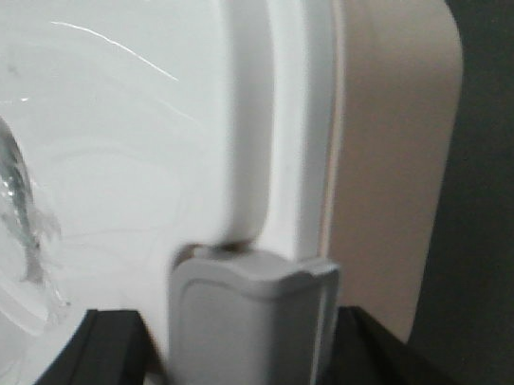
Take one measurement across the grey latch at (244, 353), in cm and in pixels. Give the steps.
True span ≈ 3.1 cm
Edge pixels: (170, 350), (328, 357)
Apparent span = √((328 - 170)² + (357 - 350)²) = 158 px
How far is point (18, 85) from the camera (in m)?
0.12
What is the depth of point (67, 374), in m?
0.09
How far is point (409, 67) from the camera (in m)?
0.09
